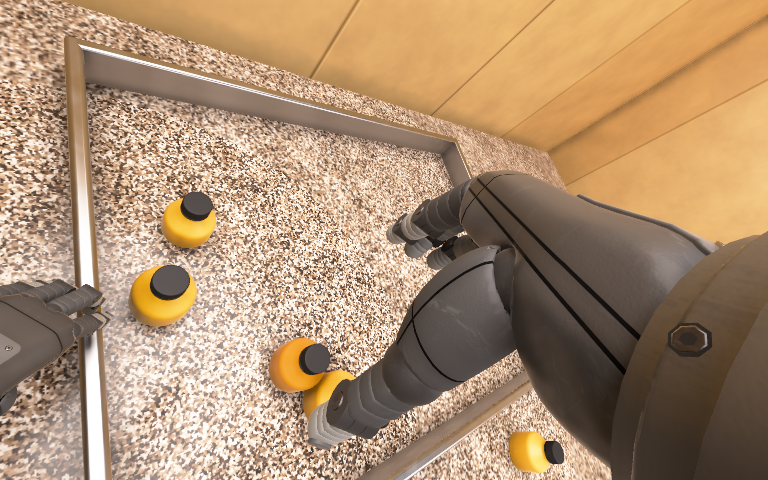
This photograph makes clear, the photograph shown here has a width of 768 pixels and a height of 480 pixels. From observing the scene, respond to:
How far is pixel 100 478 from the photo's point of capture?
284 millimetres

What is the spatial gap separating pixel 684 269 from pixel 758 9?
1774 millimetres

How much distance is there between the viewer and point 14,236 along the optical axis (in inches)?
13.96

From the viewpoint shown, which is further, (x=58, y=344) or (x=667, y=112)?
(x=667, y=112)

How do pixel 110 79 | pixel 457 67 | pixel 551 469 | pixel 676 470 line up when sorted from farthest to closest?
pixel 457 67
pixel 551 469
pixel 110 79
pixel 676 470

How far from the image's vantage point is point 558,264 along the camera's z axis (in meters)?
0.062

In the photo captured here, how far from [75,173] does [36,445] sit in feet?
0.864

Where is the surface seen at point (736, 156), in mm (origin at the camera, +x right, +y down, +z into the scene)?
(1287, -305, 1235)

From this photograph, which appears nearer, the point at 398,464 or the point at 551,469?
the point at 398,464

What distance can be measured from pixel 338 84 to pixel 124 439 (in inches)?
32.08

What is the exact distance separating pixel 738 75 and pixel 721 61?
0.261ft

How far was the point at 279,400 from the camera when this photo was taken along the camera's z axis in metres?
0.446

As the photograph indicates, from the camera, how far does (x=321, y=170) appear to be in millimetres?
660

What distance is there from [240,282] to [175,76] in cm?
31.5

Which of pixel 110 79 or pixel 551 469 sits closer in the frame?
pixel 110 79

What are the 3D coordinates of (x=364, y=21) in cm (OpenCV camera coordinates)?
(-4.2, -46.8, 72.5)

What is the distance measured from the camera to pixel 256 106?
59.2 cm

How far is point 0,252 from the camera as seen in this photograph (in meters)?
0.343

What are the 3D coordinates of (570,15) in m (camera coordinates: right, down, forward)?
(0.490, -0.590, 0.889)

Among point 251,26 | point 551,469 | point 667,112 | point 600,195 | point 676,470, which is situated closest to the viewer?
point 676,470

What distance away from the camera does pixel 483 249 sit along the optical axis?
81mm

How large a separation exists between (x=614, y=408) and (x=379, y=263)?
23.92 inches

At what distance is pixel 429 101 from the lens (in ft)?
3.446
